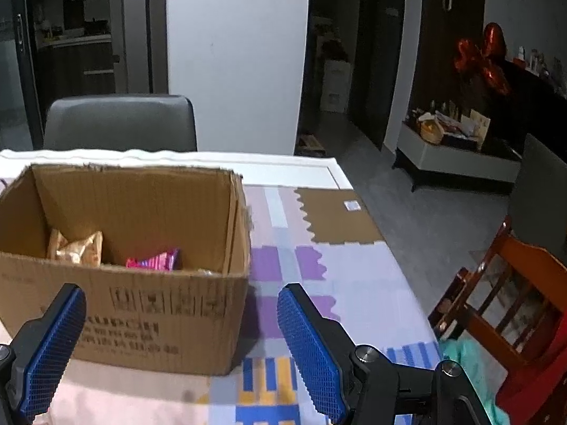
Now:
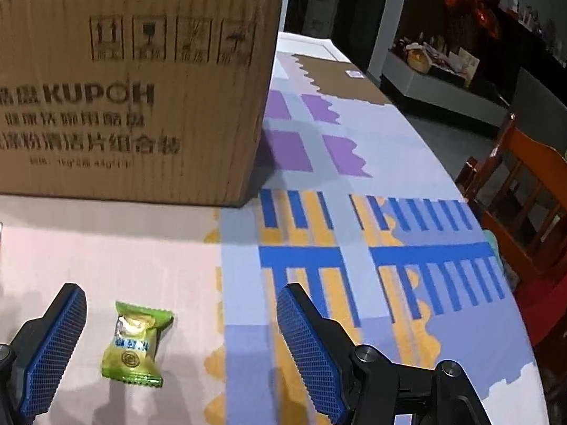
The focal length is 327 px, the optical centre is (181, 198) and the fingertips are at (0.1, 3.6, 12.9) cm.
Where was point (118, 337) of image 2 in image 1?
out of view
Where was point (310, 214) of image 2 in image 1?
[280, 378]
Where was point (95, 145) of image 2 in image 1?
[119, 345]
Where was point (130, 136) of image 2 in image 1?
[143, 343]
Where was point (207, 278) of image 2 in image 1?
out of view
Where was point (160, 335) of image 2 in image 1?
out of view
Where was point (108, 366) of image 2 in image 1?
out of view
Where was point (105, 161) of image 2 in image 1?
[127, 352]
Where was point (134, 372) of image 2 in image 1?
out of view
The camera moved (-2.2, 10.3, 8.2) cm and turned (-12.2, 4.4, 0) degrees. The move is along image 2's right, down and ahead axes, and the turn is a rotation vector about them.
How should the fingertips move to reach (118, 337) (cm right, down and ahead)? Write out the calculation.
Match in image 1: out of view, so can't triangulate
Estimated depth: about 15.1 cm
Right of the camera: about -3.1 cm
Down from the camera: about 7.0 cm
Offset = (right, down, depth) - fingertips = (-3.1, 7.0, 15.1) - (0.1, 3.6, 12.9) = (-3.2, 3.4, 2.2) cm
Would the fingertips close on that exact spot? no
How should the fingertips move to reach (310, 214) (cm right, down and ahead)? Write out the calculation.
Match in image 1: (280, 378)
Lens distortion: too large to triangulate
Estimated depth: about 23.2 cm
Right of the camera: about 9.7 cm
Down from the camera: about 1.2 cm
Offset = (right, down, depth) - fingertips = (9.7, 1.2, 23.2) - (0.1, 3.6, 12.9) = (9.6, -2.4, 10.3) cm
Would the fingertips close on that exact spot? no
